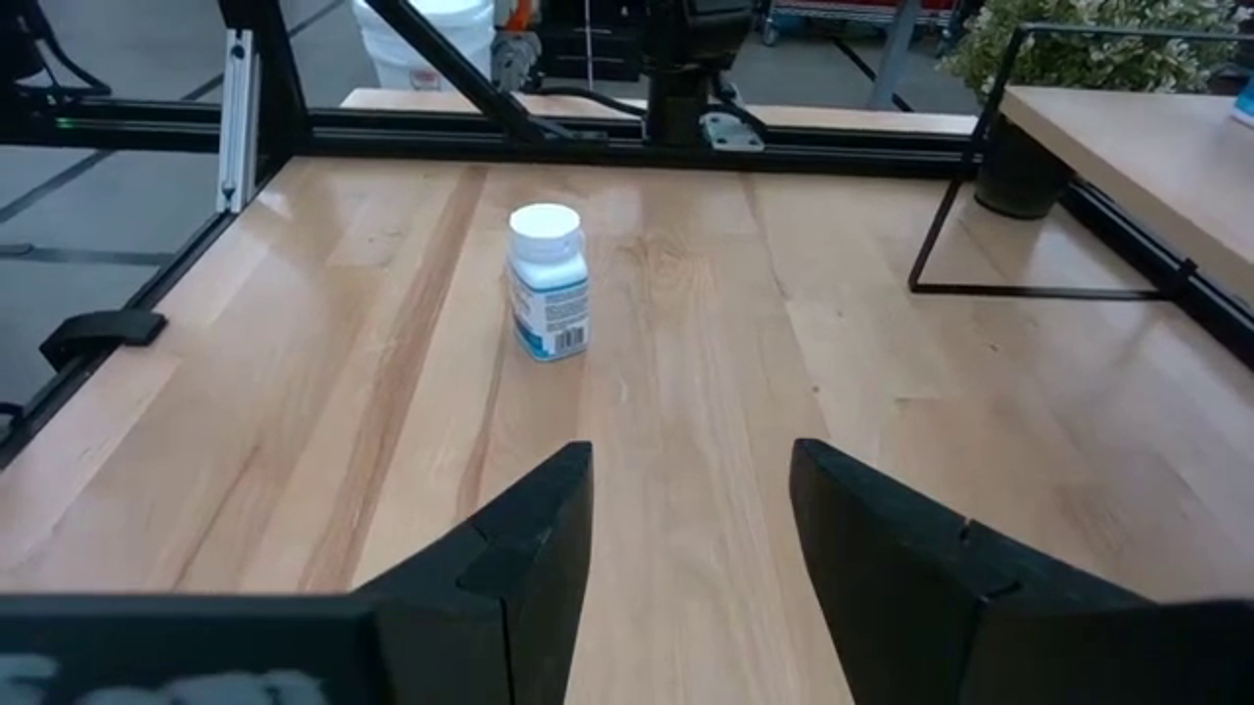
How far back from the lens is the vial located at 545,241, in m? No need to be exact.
around 0.35 metres
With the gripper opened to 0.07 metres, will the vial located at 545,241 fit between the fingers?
yes
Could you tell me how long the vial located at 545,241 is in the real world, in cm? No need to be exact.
around 9 centimetres
